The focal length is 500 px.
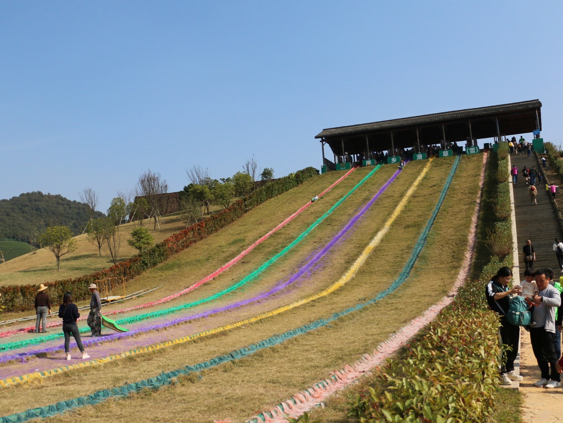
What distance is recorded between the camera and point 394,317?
13194mm

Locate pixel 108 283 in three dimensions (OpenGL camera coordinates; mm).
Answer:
(-8157, -3386, -23616)

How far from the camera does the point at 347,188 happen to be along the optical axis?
38359mm

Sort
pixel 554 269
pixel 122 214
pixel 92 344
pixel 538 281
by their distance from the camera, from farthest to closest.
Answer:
pixel 122 214 → pixel 554 269 → pixel 92 344 → pixel 538 281

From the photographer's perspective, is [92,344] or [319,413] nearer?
[319,413]

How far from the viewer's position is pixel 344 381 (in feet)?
25.9

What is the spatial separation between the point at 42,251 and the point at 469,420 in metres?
50.8

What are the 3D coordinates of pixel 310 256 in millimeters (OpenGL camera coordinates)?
(1429, -2195, -24540)

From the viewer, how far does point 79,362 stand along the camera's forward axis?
1087cm

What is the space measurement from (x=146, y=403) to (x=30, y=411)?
1.61m

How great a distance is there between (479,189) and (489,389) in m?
27.6

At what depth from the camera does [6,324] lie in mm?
18265

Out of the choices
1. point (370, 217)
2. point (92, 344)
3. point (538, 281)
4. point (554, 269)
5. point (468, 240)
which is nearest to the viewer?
point (538, 281)

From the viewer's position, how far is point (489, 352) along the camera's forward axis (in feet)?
19.4

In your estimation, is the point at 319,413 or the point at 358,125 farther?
the point at 358,125

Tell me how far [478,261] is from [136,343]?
45.2ft

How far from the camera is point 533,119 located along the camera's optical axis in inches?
1762

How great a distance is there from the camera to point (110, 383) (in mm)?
8910

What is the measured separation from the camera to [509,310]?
7.52 metres

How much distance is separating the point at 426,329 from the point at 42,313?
1201cm

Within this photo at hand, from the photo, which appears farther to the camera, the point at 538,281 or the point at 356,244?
the point at 356,244

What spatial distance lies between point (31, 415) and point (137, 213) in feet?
166

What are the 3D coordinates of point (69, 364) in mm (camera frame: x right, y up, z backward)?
(-4568, -3294, -10773)
